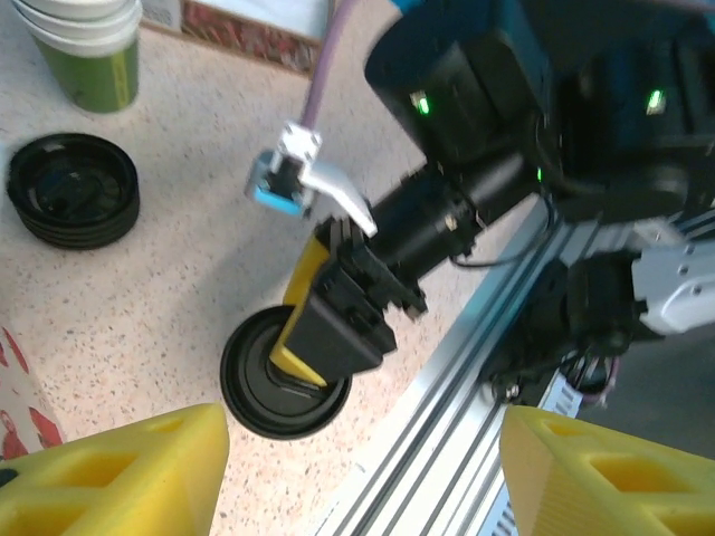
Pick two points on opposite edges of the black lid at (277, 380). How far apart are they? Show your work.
True size ~ 8.5 cm
Edges: (235, 329), (319, 430)
Size in the image = sqrt((319 - 235)**2 + (430 - 329)**2) = 131 px
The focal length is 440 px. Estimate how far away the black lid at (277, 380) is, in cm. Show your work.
Depth = focal length * true size / size in the image = 440 * 8.5 / 131 = 28.5 cm
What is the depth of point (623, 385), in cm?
53.2
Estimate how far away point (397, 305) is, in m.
0.245
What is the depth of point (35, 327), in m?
0.343
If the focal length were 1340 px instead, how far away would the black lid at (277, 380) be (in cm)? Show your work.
Depth = focal length * true size / size in the image = 1340 * 8.5 / 131 = 86.9 cm
